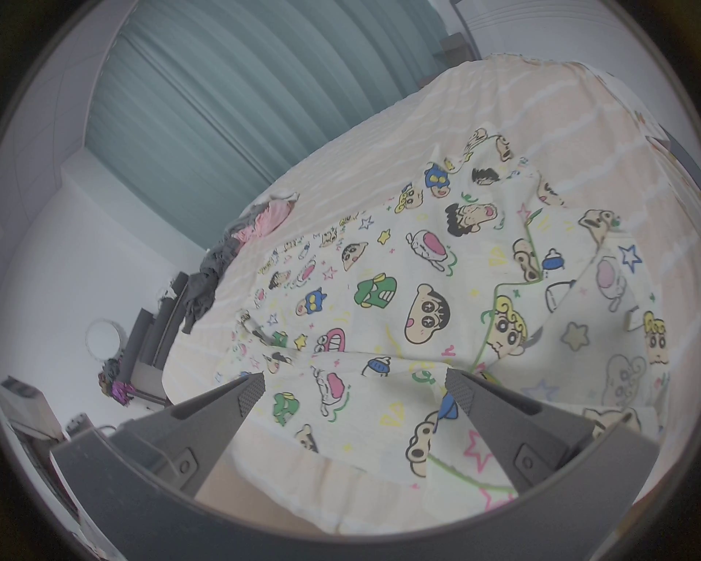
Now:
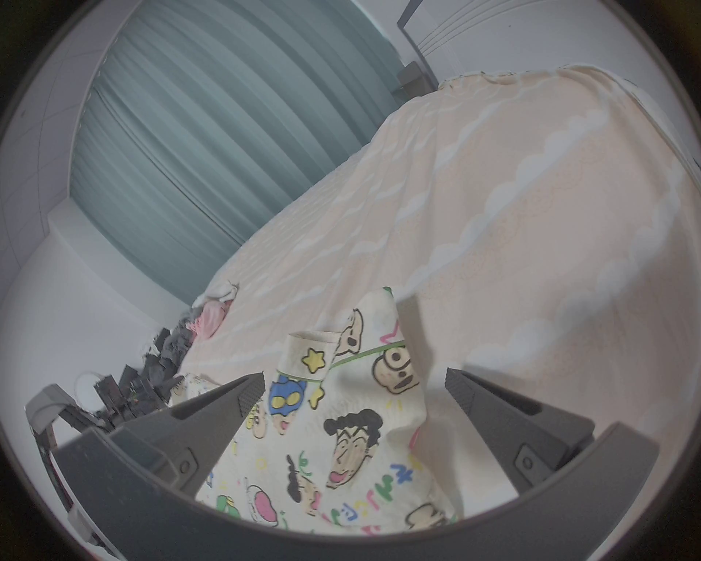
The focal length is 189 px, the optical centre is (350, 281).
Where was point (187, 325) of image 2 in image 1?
[235, 235]
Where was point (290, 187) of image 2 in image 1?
[326, 126]
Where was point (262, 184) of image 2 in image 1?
[300, 122]
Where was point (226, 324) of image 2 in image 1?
[297, 213]
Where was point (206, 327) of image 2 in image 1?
[273, 219]
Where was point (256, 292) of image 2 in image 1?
[336, 181]
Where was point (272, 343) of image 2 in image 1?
[384, 186]
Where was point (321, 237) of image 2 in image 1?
[403, 137]
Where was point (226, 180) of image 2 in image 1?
[263, 116]
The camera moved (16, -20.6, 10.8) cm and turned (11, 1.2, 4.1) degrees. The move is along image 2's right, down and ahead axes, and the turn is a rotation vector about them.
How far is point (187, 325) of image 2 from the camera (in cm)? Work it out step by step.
Match in image 1: (235, 235)
Lens distortion: too large to triangulate
Estimated depth ≈ 62.2 cm
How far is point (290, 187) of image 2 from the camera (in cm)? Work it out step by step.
Match in image 1: (326, 126)
Lens distortion: too large to triangulate
Estimated depth ≈ 121.1 cm
